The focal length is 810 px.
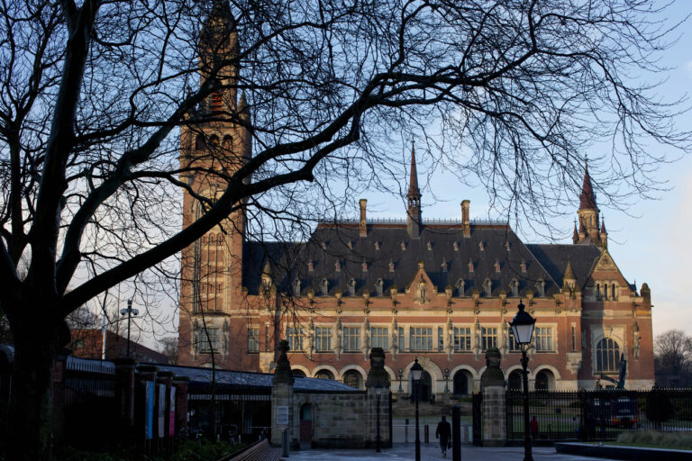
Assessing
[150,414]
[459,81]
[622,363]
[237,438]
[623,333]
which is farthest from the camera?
[623,333]

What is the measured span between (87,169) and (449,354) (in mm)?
51454

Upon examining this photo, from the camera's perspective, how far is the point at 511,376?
60906 mm

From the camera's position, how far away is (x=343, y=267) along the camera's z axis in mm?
10117

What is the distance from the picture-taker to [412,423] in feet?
154

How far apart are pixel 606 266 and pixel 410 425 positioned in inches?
1000

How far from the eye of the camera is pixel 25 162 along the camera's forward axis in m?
11.9

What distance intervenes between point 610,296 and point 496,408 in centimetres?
3749

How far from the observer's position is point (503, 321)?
60344mm

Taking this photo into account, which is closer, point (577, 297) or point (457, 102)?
point (457, 102)

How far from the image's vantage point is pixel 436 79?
8625mm

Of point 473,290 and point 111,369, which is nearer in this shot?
point 111,369

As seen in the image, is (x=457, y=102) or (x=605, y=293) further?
(x=605, y=293)

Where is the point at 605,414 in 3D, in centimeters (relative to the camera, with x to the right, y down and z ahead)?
(870, 619, 2708)

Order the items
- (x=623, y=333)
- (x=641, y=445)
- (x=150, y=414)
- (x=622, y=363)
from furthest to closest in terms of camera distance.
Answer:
(x=623, y=333) > (x=622, y=363) > (x=641, y=445) > (x=150, y=414)

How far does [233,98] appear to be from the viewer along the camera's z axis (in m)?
10.5

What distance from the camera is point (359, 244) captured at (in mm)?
63312

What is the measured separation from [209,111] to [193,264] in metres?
2.81

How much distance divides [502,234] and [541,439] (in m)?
32.1

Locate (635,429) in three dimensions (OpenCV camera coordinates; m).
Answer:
(10.66, 7.31, 29.66)

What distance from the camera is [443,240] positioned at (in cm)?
6425

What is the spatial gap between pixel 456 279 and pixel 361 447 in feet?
115

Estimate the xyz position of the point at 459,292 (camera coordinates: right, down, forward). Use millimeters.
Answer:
(8576, 4681, 61125)
